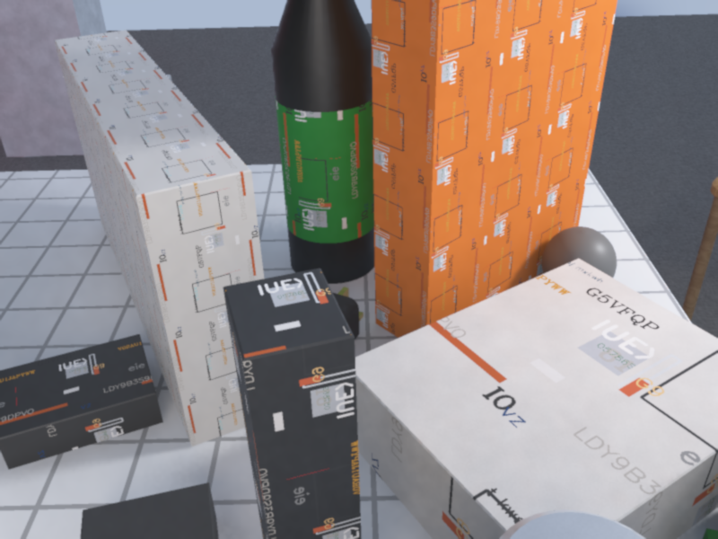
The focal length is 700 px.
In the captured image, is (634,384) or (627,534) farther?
(634,384)

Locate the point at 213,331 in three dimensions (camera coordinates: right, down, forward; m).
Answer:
(-0.084, 0.035, 0.402)

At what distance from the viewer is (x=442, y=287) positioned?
1.593ft

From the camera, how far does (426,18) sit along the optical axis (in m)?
0.382

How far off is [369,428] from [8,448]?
0.217 meters

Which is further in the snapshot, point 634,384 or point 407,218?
point 407,218

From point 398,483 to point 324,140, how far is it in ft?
0.824

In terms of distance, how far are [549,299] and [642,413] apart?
0.347 feet

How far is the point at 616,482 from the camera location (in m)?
0.331

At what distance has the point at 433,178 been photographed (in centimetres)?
42.9

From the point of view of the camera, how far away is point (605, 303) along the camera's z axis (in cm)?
44.9

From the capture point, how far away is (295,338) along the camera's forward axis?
0.231 m

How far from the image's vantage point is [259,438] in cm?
24.3

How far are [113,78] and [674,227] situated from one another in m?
2.198

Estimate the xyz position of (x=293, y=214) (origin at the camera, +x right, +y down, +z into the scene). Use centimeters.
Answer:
(-5.3, -4.5, 56.5)

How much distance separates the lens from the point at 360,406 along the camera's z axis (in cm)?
40.6

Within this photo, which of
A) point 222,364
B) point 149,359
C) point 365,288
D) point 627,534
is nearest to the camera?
point 627,534

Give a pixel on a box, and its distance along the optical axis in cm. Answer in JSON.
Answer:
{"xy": [168, 217], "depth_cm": 35.5}
